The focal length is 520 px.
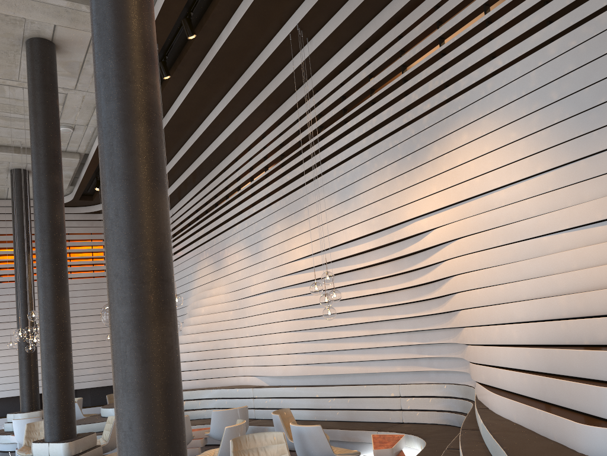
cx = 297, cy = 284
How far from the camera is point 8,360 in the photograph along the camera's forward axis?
13920mm

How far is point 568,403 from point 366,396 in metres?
4.59

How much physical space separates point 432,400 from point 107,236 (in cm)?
522

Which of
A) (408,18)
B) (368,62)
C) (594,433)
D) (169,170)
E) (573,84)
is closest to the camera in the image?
(594,433)

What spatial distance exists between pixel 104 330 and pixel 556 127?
511 inches

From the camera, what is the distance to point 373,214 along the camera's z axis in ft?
21.2

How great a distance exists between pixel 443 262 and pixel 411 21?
2.76m

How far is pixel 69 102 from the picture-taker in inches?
359

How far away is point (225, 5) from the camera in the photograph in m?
6.65

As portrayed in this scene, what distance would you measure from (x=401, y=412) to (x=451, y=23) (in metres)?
4.82

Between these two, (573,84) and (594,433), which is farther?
(573,84)

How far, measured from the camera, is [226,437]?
19.5 ft

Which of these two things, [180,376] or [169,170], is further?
[169,170]

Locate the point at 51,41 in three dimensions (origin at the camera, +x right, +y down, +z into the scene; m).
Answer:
(-3.34, -3.31, 7.12)

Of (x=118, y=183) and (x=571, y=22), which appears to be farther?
(x=571, y=22)

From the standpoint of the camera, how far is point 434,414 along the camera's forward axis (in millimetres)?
6883

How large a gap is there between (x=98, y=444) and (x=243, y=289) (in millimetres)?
3568

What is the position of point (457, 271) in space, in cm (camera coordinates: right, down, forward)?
(165, -13, 538)

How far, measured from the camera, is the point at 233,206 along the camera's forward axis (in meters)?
10.2

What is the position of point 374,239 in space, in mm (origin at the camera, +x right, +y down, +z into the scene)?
(969, -563, 6538)

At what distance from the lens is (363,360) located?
7.51 meters

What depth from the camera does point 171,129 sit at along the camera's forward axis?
9772 millimetres

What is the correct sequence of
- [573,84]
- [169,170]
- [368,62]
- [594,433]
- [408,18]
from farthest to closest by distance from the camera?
1. [169,170]
2. [368,62]
3. [408,18]
4. [573,84]
5. [594,433]
